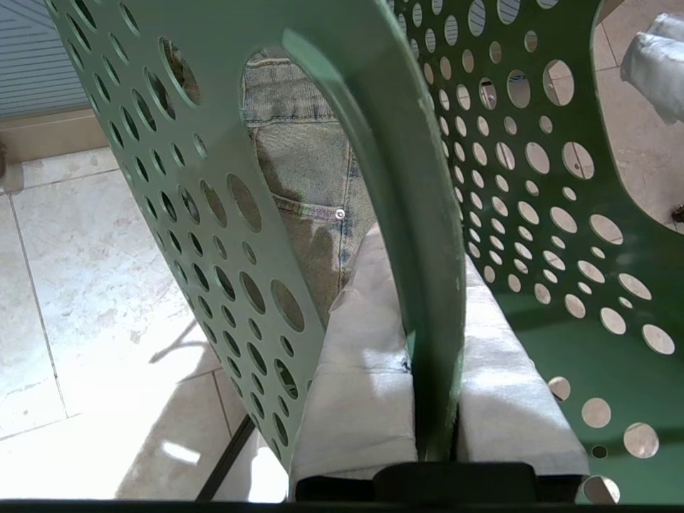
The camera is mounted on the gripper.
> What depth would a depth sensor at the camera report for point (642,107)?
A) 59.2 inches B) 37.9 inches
B) 37.9 inches
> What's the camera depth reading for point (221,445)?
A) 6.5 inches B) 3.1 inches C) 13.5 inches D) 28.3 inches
D) 28.3 inches
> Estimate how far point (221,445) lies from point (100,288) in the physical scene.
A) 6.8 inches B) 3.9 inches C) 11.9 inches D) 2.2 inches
C) 11.9 inches
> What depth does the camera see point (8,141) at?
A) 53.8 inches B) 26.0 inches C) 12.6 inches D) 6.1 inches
B) 26.0 inches
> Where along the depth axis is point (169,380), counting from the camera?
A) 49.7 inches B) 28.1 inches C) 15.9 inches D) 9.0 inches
B) 28.1 inches
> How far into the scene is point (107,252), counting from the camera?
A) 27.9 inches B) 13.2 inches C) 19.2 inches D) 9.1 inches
A) 27.9 inches
